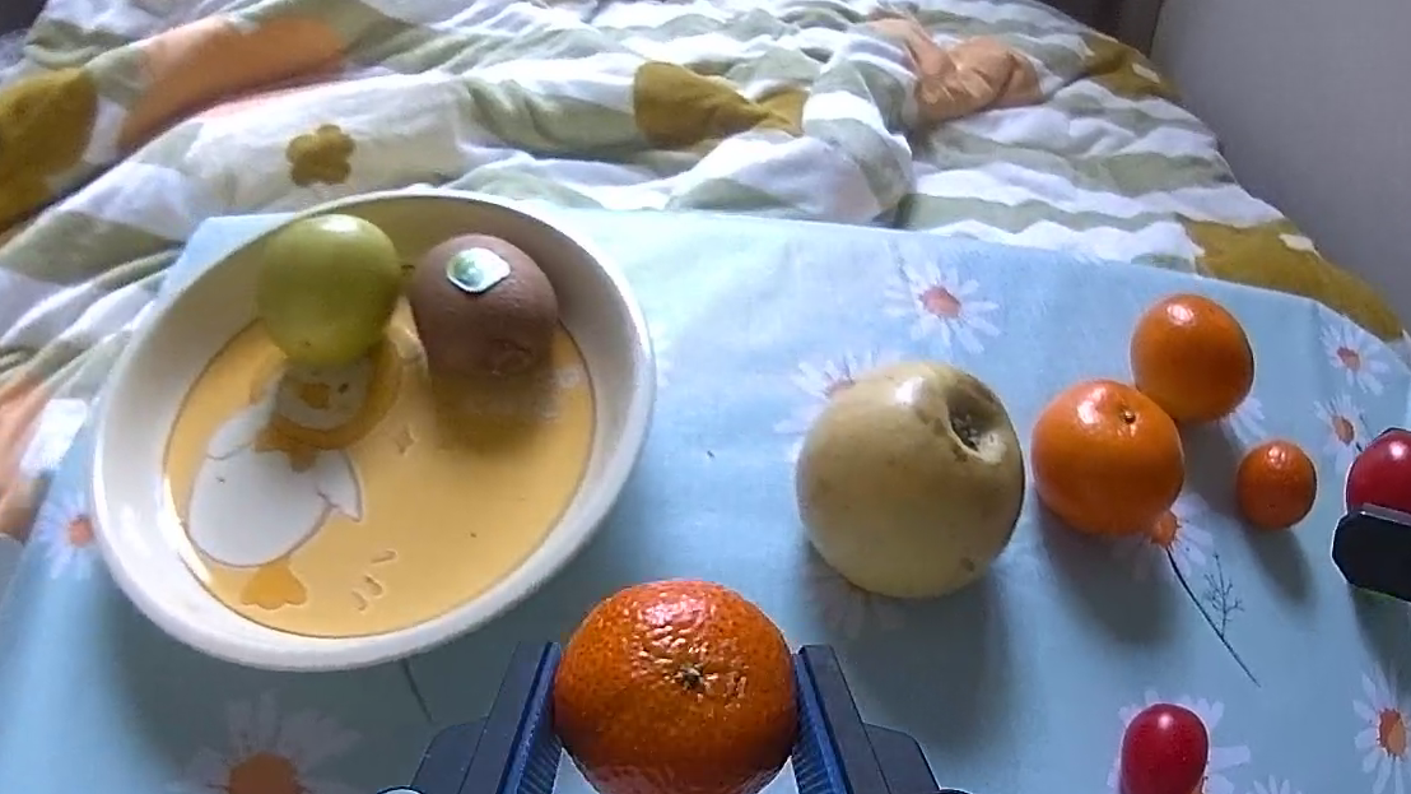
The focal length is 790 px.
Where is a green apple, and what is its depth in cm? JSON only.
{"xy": [912, 458], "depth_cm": 20.5}
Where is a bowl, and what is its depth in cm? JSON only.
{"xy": [176, 342], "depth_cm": 25.7}
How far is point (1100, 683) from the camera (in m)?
0.228
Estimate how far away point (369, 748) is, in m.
0.205
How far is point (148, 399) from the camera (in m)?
0.244
